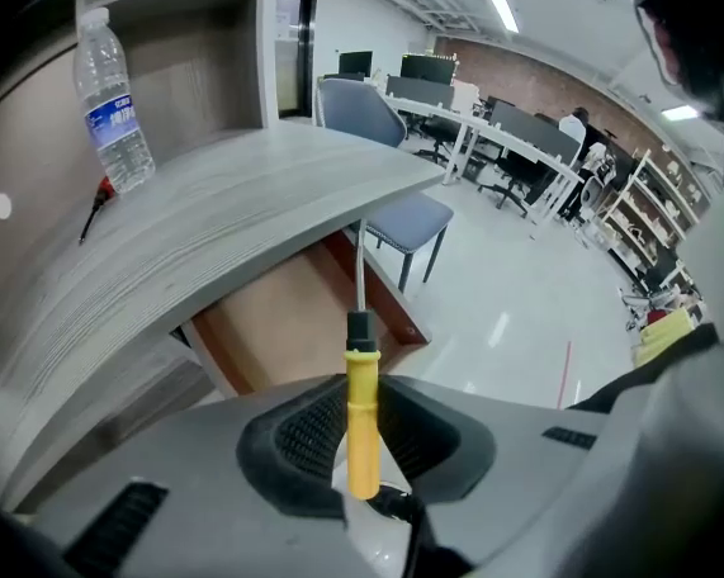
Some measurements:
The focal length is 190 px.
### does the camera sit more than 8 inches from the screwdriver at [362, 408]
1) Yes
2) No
2)

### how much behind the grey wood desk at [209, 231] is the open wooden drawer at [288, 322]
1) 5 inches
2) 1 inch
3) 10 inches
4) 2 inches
1)

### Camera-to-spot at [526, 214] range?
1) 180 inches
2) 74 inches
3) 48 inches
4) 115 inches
2)

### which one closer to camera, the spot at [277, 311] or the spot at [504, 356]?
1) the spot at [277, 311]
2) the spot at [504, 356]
1)

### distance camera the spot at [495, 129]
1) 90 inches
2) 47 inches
2)

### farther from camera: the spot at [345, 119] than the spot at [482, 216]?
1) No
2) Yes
1)

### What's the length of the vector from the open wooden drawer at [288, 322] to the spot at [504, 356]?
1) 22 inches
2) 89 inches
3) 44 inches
3)

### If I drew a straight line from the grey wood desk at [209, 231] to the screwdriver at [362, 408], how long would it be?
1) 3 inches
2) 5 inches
2)

